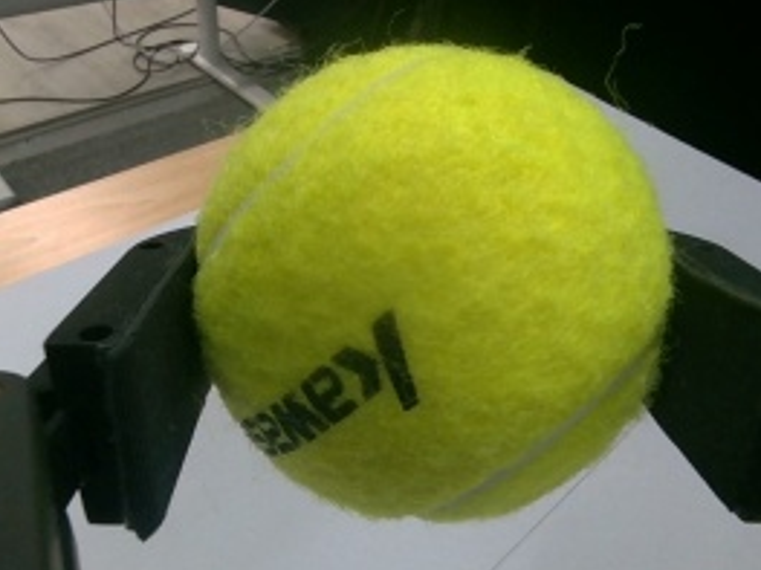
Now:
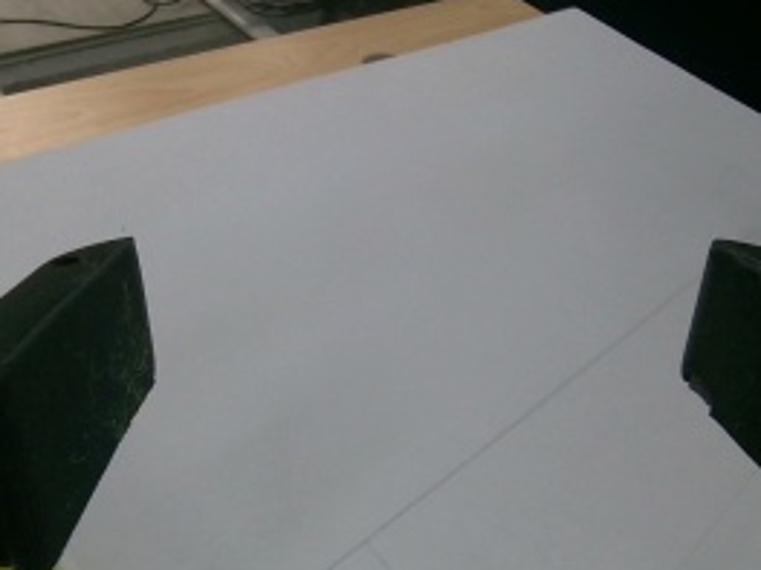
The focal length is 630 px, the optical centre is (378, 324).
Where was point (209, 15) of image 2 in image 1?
[201, 79]
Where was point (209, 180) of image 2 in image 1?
hidden
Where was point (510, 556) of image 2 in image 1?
out of view
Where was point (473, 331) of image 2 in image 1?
hidden
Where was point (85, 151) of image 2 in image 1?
[32, 290]
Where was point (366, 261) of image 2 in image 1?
hidden
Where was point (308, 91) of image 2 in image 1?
hidden
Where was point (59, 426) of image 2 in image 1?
on the gripper
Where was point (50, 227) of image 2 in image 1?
out of view
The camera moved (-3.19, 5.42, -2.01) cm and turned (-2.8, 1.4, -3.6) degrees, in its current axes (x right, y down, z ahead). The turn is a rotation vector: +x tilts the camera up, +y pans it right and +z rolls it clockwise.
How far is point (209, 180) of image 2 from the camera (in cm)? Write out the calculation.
Same point in image 1: hidden, so can't triangulate
Estimated depth ≈ 38.1 cm
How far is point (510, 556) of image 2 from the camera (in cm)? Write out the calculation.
Same point in image 1: out of view, so can't triangulate
Estimated depth ≈ 25.6 cm
